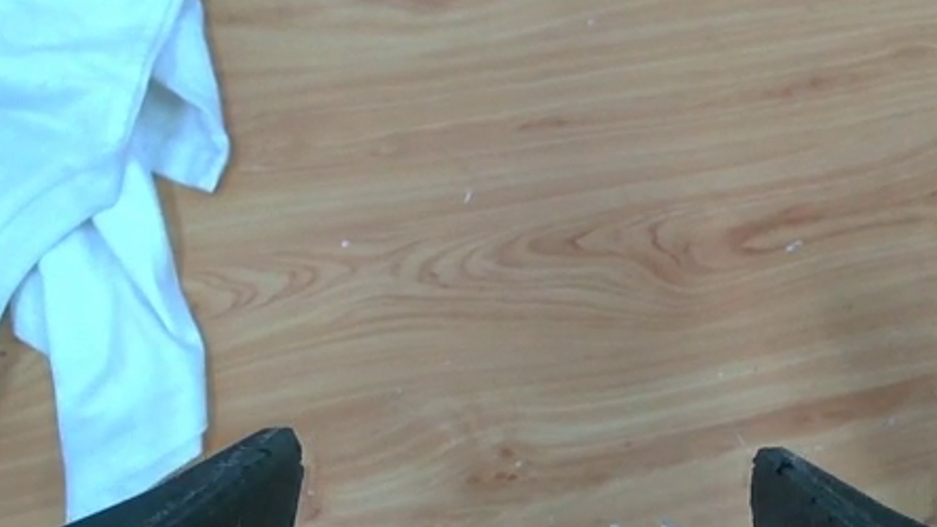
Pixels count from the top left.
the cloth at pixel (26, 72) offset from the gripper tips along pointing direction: 229mm.
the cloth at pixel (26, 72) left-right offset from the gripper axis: Left: 216mm.
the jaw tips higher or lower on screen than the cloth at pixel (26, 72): Lower.
